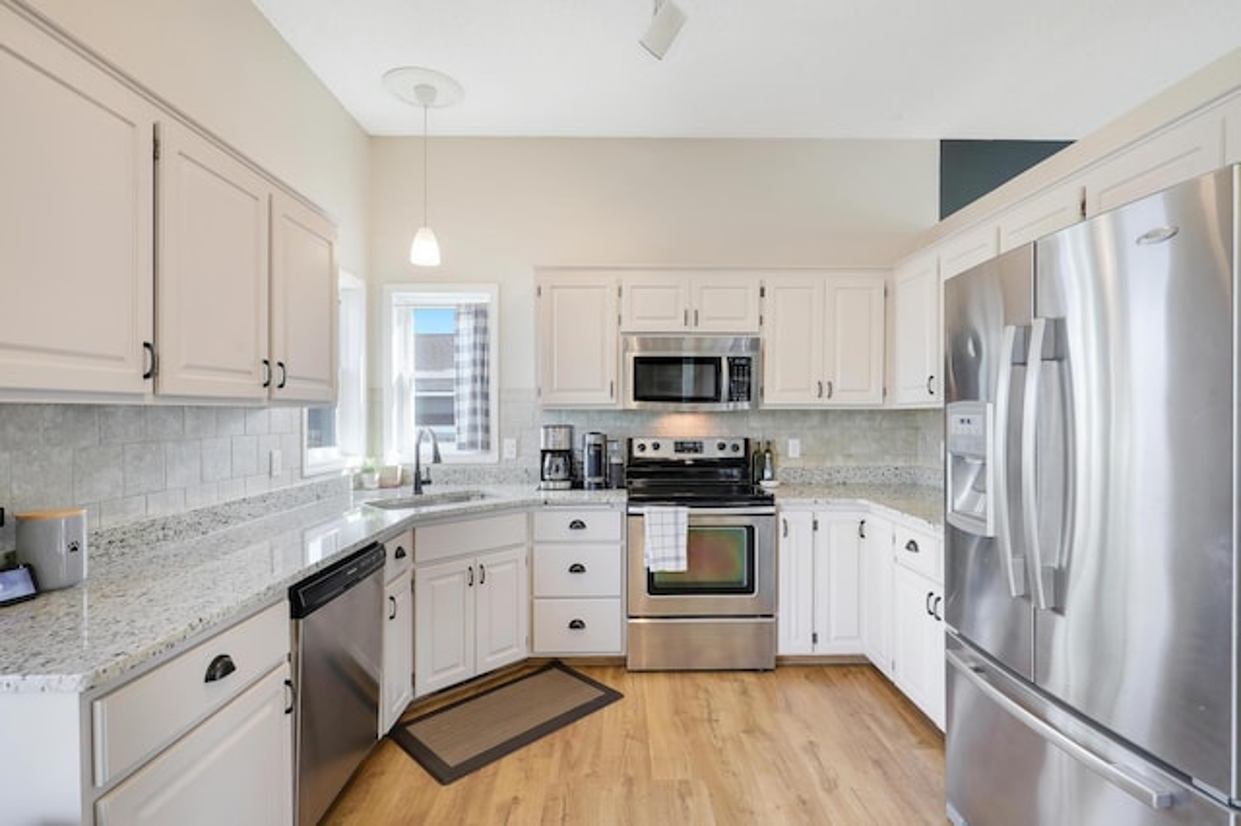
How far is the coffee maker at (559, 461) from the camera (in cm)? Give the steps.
Edge pixels: (557, 424), (556, 489)
True span ≈ 39.4 cm
Apparent span = √((557 - 556)² + (489 - 424)²) = 65 px
Focal length ≈ 550 px
Distance = focal length · true span / apparent span = 550 · 39.4 / 65 = 333.4 cm
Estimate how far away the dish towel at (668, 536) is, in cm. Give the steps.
Edge pixels: (665, 506), (665, 573)
True span ≈ 34.1 cm
Apparent span = 573 - 506 = 67 px
Distance = focal length · true span / apparent span = 550 · 34.1 / 67 = 279.9 cm
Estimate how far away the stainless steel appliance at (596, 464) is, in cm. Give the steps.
Edge pixels: (595, 431), (595, 489)
True span ≈ 34.3 cm
Apparent span = 489 - 431 = 58 px
Distance = focal length · true span / apparent span = 550 · 34.3 / 58 = 325.3 cm
